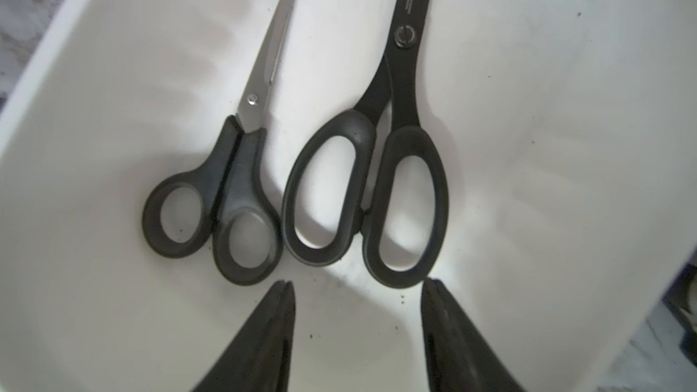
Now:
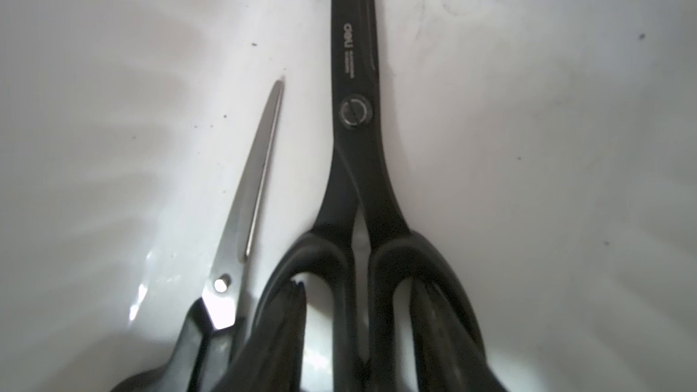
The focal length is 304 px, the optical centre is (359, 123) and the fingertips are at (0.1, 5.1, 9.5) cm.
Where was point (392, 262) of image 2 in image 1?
[404, 141]
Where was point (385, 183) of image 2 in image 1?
[413, 90]
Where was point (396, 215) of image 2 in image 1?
[414, 114]
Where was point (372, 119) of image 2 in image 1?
[416, 43]
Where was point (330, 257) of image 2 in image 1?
[362, 128]
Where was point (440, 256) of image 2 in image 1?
[434, 147]
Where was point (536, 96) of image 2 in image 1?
[509, 38]
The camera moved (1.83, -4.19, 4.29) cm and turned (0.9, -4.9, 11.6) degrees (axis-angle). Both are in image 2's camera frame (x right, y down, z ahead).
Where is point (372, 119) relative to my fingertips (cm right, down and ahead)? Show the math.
In image 1: (416, 43)
Lens distortion: small, but non-square pixels can throw off triangulation
Estimated depth ≈ 9.2 cm
Right of the camera = (x − centre x) × depth / focal length = (372 − 359) × 9.2 / 304 = 0.4 cm
Down from the camera = (y − centre y) × depth / focal length = (119 − 123) × 9.2 / 304 = -0.1 cm
Offset = (right, down, depth) − fingertips = (0.4, -0.1, 9.2) − (0.1, 5.1, 9.5) = (0.3, -5.2, -0.3) cm
If I closed now, would that point be between the fingertips? no
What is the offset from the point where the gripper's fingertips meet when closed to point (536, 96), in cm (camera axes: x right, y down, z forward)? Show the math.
In image 1: (509, 38)
Lens distortion: small
Without the rotation = (509, 38) rotated by (-0.9, 4.9, -11.6) degrees = (521, 7)
Disparity in y = 7 − 96 = -89 px
Pixels from centre = 7 − 123 = -116 px
Depth = (focal length × move down − pixels from centre × move ahead) / disparity = (304 × (-4.19) − (-116) × 4.29) / (-89) = (-1273.76 − (-497.64)) / (-89) = -776.12 / (-89) = 8.7 cm
Right of the camera = (x − centre x) × depth / focal length = (536 − 359) × 8.7 / 304 = 5.1 cm
Down from the camera = (y − centre y) × depth / focal length = (96 − 123) × 8.7 / 304 = -0.8 cm
Offset = (right, down, depth) − fingertips = (5.1, -0.8, 8.7) − (0.1, 5.1, 9.5) = (5.0, -5.9, -0.8) cm
If I closed now, would that point be between the fingertips? no
